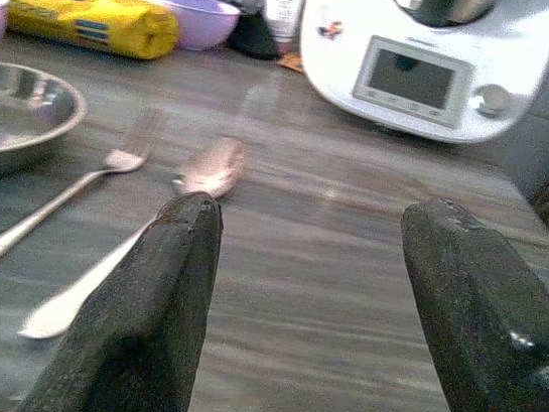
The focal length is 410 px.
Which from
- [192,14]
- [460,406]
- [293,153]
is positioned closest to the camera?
[460,406]

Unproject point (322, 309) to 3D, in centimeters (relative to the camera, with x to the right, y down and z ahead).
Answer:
(2.6, 5.5, 22.0)

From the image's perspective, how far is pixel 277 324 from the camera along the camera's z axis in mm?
204

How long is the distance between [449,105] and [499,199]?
4.92 inches

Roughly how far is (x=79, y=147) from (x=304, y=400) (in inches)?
8.95

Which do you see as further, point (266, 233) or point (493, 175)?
point (493, 175)

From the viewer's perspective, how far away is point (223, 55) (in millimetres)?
601

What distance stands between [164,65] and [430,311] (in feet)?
1.59

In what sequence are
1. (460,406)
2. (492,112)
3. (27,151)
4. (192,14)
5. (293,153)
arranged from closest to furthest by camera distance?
(460,406)
(27,151)
(293,153)
(492,112)
(192,14)

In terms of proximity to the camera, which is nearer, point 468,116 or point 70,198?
point 70,198

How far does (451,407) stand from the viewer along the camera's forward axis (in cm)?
7.4

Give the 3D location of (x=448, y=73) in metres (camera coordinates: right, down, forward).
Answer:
(0.203, -0.155, 0.469)

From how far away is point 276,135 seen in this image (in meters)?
0.40

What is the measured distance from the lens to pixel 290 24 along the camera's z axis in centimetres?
66.2

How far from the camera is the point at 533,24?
47.8 cm

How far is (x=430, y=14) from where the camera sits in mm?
473

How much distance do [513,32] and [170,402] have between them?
0.56 metres

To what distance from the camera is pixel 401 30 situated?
1.584ft

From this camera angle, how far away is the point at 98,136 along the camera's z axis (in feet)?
1.01

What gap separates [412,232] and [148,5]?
0.48 metres

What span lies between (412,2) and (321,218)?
34.2 centimetres

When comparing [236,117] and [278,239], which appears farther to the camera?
[236,117]

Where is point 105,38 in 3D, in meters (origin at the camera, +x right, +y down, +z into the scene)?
(-0.185, -0.183, 0.440)
